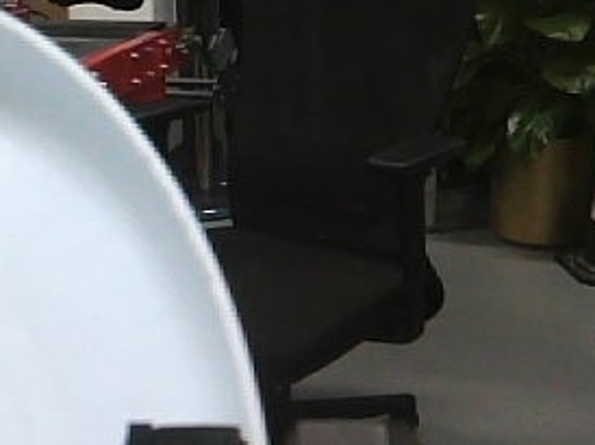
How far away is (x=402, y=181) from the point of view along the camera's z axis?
161.9 cm

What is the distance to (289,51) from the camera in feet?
6.160

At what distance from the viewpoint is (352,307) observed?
162.8cm

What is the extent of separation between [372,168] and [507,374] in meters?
0.854

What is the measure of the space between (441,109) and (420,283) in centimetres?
29.1

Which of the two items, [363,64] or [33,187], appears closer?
[33,187]

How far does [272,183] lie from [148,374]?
5.787 feet

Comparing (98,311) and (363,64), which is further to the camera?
(363,64)

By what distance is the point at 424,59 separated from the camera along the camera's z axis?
175.3 centimetres

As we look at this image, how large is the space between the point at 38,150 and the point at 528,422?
2025mm

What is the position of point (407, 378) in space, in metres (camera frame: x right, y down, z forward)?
(0.228, 0.327, 2.259)

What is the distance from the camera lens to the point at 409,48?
1.764 m

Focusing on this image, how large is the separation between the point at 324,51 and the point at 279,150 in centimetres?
19.4

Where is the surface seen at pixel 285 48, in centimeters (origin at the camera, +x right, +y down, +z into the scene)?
(-2.1, -30.6, 188.2)

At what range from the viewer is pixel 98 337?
15.9 centimetres

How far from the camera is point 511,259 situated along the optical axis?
284.8 cm

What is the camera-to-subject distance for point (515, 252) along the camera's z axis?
2878mm

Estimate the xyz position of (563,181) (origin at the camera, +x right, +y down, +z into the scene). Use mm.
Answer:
(670, -105, 2738)

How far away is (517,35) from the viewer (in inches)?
102.54

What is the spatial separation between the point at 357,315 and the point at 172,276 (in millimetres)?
1477
